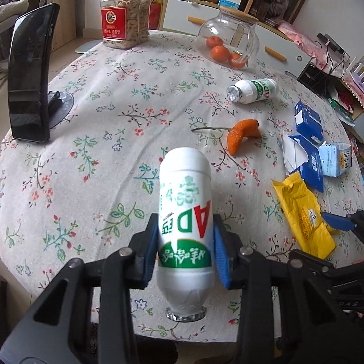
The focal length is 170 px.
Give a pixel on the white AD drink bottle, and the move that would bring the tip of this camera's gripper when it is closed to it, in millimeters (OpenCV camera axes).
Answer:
[184,221], offset (0, -8, -37)

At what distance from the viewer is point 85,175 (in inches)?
5.65

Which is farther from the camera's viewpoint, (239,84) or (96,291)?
(239,84)

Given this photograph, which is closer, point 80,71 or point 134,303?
point 134,303

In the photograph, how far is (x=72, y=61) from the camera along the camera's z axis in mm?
706

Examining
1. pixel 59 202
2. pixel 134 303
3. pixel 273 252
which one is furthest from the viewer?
pixel 273 252

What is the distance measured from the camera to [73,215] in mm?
126

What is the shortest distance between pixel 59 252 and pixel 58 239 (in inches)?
0.43

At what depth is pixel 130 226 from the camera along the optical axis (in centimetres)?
13.4

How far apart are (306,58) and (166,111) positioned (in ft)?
2.900

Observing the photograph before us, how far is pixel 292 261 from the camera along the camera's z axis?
0.214ft

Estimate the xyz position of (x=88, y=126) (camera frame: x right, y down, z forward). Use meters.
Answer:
(-0.105, -0.062, 0.167)

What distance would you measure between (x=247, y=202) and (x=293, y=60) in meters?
0.884

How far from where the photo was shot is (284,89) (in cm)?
31.8

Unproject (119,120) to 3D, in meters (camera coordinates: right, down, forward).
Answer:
(-0.071, -0.070, 0.178)

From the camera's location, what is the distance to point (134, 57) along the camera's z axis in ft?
0.812

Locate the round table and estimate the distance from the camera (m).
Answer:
(85, 145), 0.156 m

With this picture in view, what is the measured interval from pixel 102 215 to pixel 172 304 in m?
0.090

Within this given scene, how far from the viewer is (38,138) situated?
0.475 feet
